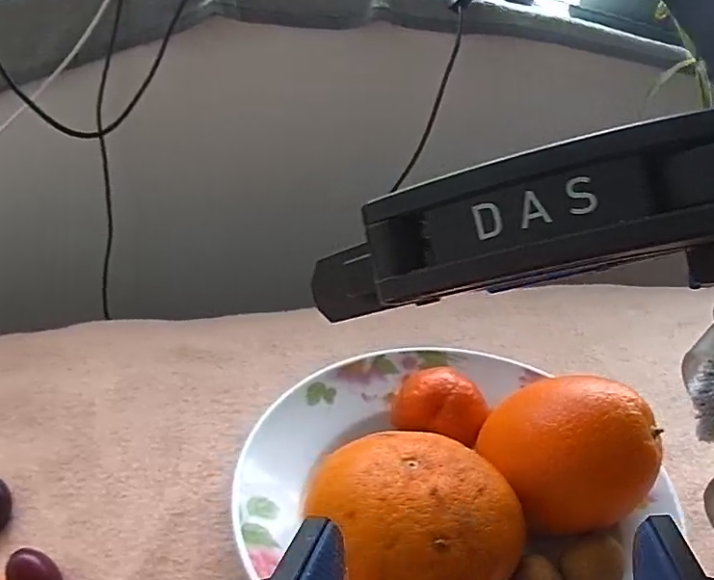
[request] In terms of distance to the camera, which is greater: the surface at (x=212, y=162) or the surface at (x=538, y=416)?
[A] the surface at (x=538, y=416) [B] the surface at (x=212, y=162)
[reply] B
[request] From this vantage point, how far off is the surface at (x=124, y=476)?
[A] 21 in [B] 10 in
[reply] B
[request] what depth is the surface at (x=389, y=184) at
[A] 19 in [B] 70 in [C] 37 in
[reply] A
